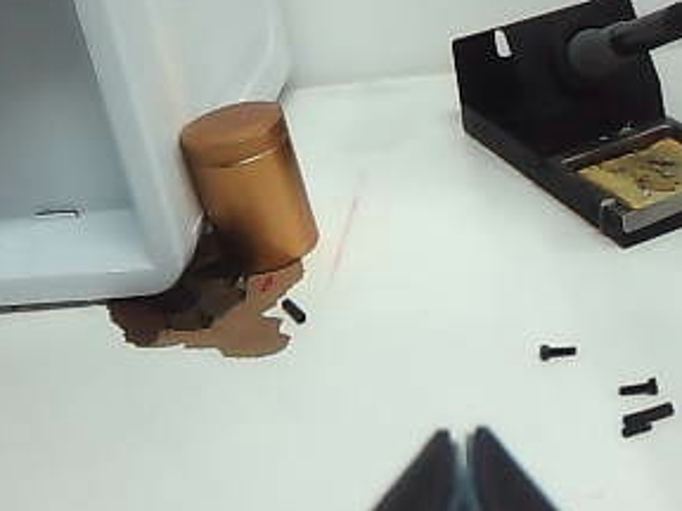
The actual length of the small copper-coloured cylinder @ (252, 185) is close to 77 mm.
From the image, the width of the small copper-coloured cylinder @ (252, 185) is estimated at 46 mm.
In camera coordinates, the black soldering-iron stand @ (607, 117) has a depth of 535 mm.
